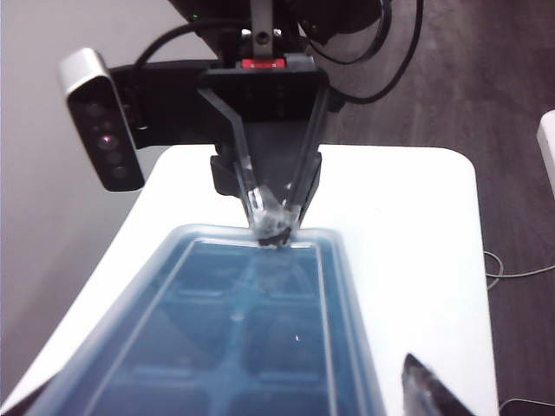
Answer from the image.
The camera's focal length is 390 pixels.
lens-to-spot at pixel (203, 92) distance:
0.182 m
lens-to-spot at pixel (153, 14) distance:
1.042 m
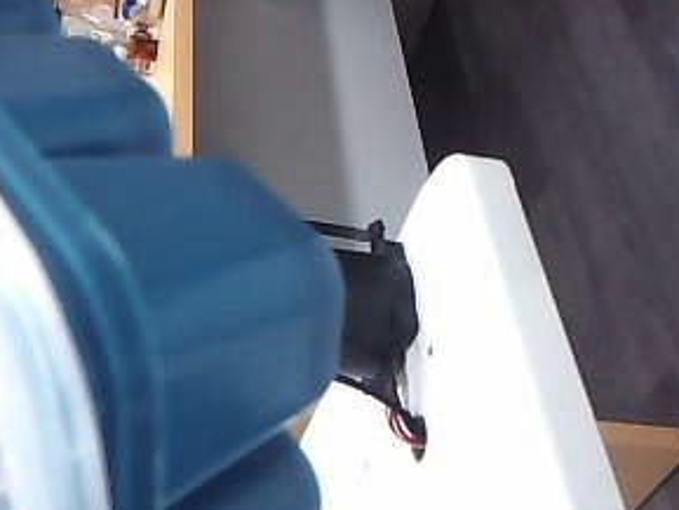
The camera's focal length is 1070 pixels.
lens-to-spot at pixel (137, 24) distance:
2.216 m
lens-to-spot at pixel (405, 43) distance:
2.978 m
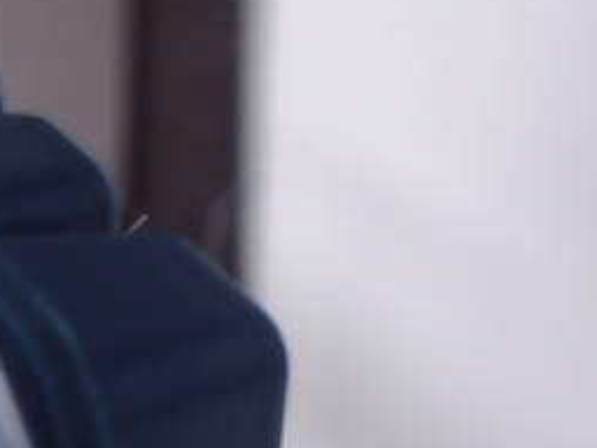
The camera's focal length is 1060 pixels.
lens-to-spot at pixel (553, 45) distance:
0.300 m
lens-to-spot at pixel (572, 304) distance:
0.300 m
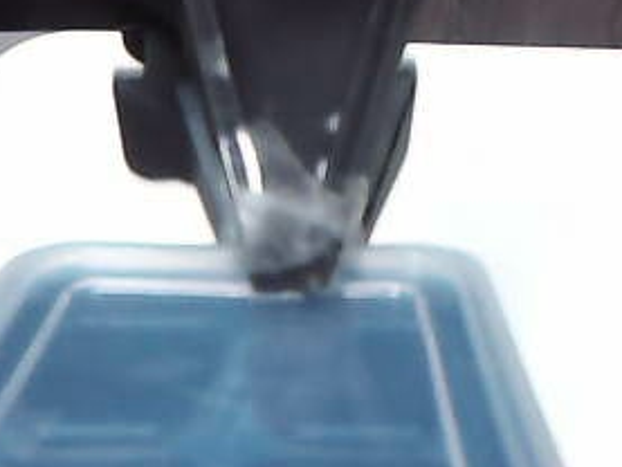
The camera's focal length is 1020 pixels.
lens-to-spot at pixel (573, 115) distance:
0.524 m
lens-to-spot at pixel (614, 180) distance:
0.489 m
